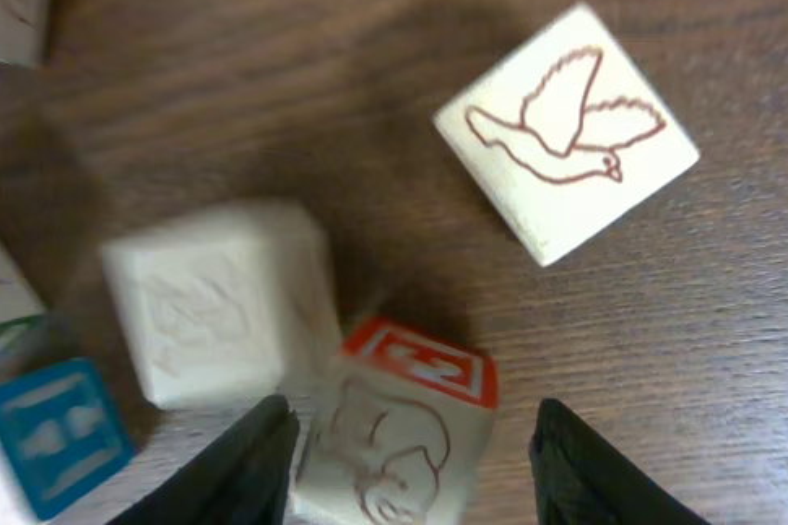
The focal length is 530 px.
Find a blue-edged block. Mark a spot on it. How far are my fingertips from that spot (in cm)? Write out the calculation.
Where the fingertips would meet: pixel (408, 425), depth ≈ 9.5 cm
Blue-edged block: pixel (51, 412), depth ≈ 11.7 cm
Forward = object depth - fingertip depth = 11.7 - 9.5 = 2.2 cm
Right of the fingertips ≈ -8.0 cm
Down from the fingertips ≈ 0.6 cm
Distance = √(forward² + right² + down²) = √(2.2² + (-8.0)² + 0.6²) = 8.3 cm
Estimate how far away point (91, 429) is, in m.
0.12
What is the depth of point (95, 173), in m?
0.13
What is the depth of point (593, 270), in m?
0.11
